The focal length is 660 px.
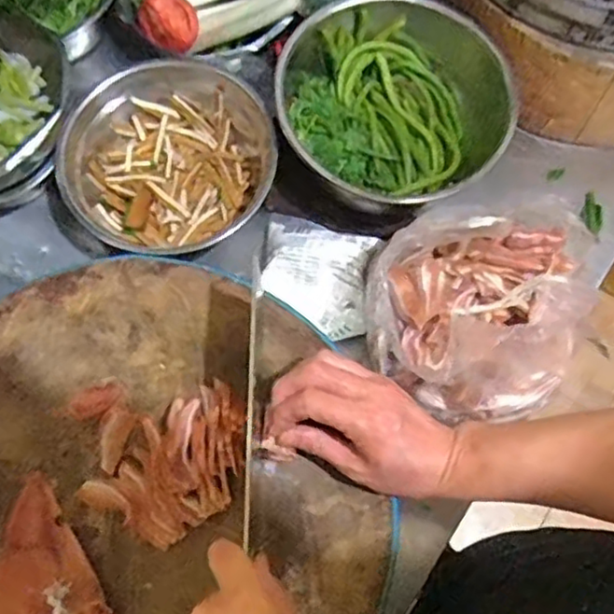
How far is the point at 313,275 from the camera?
0.694 m

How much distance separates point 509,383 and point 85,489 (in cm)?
38.9

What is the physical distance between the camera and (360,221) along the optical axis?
72.9cm

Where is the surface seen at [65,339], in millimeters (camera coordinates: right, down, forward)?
(-200, 28, 542)

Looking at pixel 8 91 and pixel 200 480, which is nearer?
pixel 200 480

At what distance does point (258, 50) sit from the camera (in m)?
0.787

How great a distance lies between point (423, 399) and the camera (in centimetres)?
63.6

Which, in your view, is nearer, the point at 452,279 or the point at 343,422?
the point at 343,422

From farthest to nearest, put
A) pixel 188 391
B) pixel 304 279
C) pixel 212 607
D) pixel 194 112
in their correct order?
1. pixel 194 112
2. pixel 304 279
3. pixel 188 391
4. pixel 212 607

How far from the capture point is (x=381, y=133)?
2.470ft

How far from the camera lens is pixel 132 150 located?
0.762 m

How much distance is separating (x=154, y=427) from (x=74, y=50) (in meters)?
0.540

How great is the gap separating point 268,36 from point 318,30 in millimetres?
81

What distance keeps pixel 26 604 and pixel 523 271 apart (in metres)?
0.513

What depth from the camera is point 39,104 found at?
2.391 ft

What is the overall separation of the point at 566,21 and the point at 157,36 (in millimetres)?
447

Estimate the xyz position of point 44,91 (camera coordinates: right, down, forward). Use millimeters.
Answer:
(-285, -228, 743)

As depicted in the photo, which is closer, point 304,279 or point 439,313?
point 439,313

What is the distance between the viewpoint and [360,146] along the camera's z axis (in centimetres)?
73.6

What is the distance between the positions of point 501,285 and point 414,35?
318 millimetres

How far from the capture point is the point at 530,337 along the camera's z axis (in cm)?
56.6

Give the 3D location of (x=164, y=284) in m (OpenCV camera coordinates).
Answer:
(-0.120, -0.017, 0.559)

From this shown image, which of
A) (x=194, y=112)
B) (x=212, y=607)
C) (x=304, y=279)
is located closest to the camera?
(x=212, y=607)
